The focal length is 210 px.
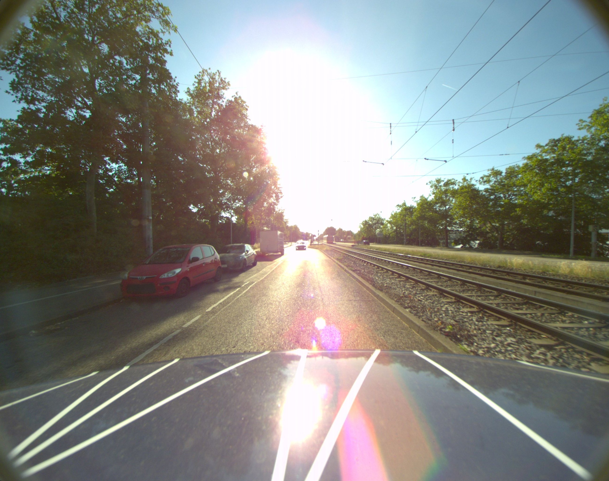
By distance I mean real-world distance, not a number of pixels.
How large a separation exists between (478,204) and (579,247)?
11.7 m

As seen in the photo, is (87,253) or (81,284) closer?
(81,284)

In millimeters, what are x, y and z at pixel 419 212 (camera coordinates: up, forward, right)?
(6262, 44341, 23690)

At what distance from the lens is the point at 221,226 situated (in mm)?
27440

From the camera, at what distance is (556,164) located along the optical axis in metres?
20.6

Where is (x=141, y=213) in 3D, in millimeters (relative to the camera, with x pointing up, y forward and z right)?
(1702, 12417, -9561)

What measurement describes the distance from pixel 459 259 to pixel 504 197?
73.1 ft

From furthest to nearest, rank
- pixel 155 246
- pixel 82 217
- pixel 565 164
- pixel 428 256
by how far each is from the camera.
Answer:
pixel 565 164, pixel 428 256, pixel 155 246, pixel 82 217

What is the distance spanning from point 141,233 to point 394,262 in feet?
51.4

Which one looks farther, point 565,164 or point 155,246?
point 565,164

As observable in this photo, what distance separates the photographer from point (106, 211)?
11346 mm

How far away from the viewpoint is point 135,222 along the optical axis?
571 inches

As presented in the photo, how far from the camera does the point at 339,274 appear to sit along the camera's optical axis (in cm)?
1010

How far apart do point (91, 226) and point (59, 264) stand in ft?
8.06

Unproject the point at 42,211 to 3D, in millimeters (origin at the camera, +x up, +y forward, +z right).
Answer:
(1206, 8257, -10167)

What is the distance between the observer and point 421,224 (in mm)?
52754

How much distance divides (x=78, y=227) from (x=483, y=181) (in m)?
42.8

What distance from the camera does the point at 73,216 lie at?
8.72 meters

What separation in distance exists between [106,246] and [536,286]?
17.0 metres

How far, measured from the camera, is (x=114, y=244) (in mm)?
10011

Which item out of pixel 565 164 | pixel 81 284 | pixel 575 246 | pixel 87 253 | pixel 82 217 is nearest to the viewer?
pixel 81 284

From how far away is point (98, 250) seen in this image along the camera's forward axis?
9097 mm
